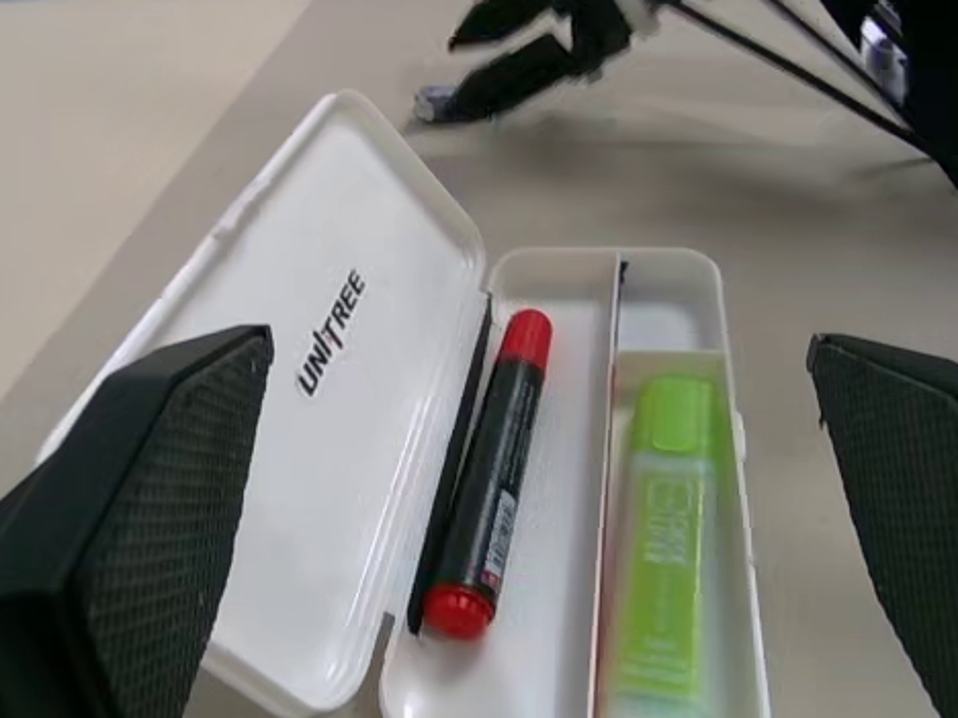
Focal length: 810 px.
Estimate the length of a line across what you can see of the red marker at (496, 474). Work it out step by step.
Actual span ≈ 1.6 cm
Edges: (465, 465), (520, 481)
Span in the image = √((520 - 465)² + (481 - 465)²) = 57 px
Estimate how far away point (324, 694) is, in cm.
18.8
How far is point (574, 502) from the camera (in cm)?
23.5
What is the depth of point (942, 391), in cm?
7.5
